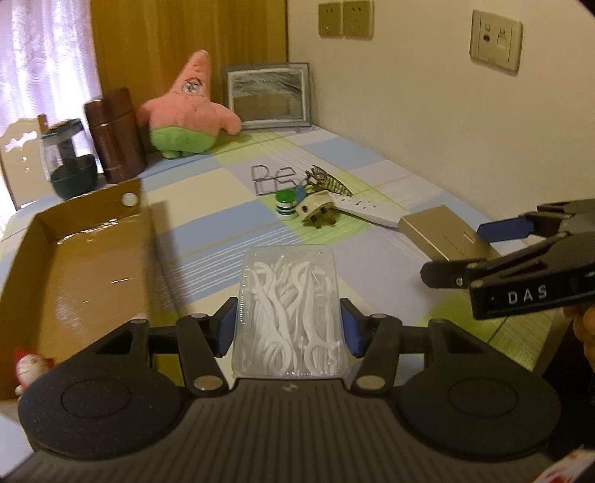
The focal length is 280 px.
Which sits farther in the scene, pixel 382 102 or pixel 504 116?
pixel 382 102

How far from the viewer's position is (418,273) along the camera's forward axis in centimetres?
30.7

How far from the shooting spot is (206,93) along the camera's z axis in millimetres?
548

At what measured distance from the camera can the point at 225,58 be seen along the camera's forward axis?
585mm

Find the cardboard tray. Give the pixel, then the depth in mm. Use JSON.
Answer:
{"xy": [67, 256], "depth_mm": 332}

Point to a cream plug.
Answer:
[316,212]

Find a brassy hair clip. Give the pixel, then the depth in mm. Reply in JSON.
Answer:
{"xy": [329, 180], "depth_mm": 439}

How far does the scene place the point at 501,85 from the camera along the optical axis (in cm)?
27.6

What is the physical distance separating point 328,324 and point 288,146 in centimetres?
52.4

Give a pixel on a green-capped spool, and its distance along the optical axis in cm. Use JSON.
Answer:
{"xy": [286, 204], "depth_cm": 37.6}

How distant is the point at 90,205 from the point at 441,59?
24.78 inches

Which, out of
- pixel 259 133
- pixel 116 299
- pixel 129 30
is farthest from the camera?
pixel 259 133

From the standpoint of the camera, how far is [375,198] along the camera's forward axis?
1.420 feet

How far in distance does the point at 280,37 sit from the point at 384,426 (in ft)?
2.699

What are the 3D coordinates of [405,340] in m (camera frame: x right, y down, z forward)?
(0.040, 0.037, 0.087)

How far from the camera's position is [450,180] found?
0.436m

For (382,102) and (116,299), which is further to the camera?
(382,102)

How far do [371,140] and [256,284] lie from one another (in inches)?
20.62

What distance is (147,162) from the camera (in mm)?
564

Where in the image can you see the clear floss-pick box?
(290, 308)

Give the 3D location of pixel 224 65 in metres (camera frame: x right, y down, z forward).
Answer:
(-0.166, -0.432, 0.595)

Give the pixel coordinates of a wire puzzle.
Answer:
(272, 180)

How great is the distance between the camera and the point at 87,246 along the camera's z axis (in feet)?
1.152
